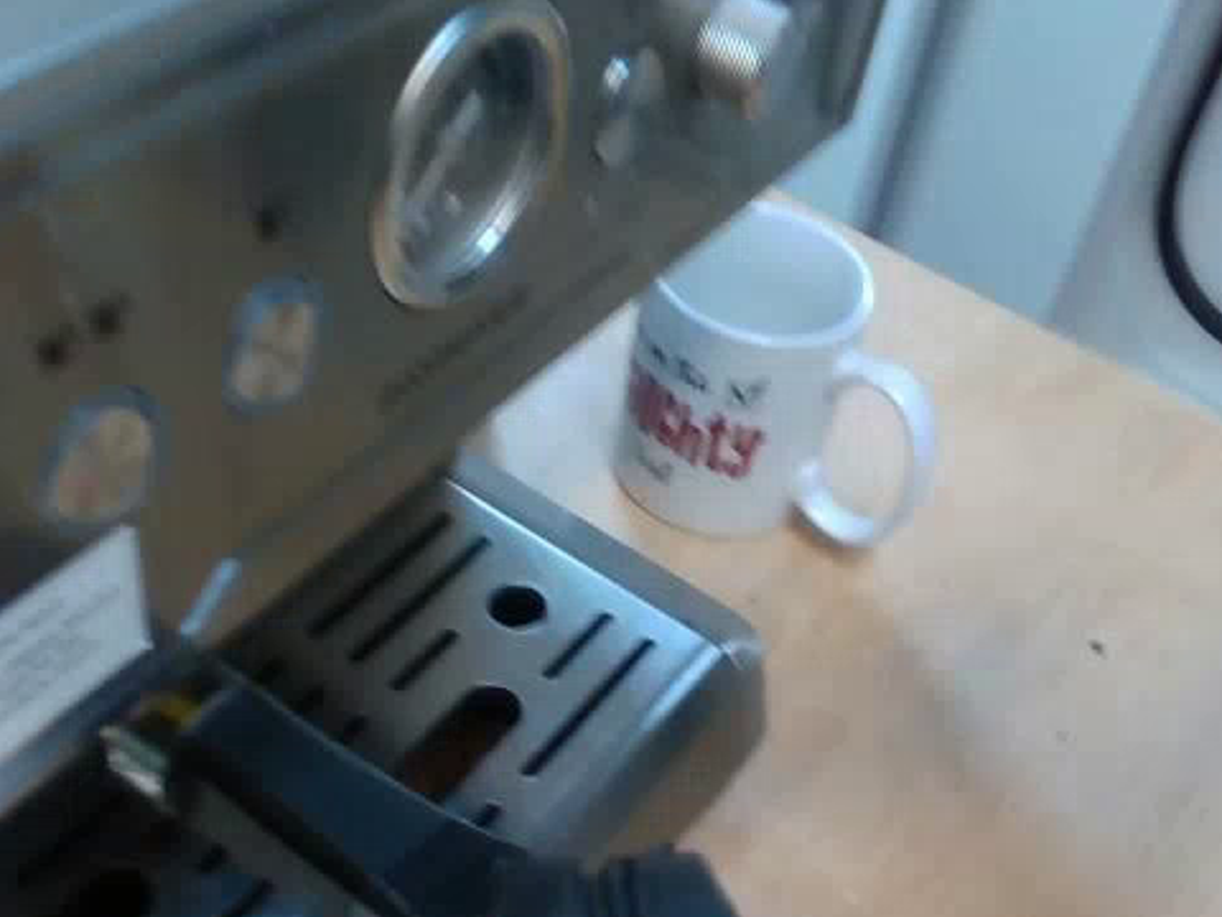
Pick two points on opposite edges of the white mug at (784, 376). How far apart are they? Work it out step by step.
Physical size ≈ 11.9 cm
Edges: (756, 536), (813, 215)
Size in the image = sqrt((813 - 756)^2 + (536 - 215)^2) = 326 px
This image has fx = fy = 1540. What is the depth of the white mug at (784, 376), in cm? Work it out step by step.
Distance = focal length * physical size / size in the image = 1540 * 11.9 / 326 = 56.2 cm
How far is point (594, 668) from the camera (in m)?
0.455
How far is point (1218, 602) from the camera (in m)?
0.595
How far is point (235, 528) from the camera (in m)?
0.224
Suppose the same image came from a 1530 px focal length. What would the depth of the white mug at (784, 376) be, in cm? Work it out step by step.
Distance = focal length * physical size / size in the image = 1530 * 11.9 / 326 = 55.8 cm
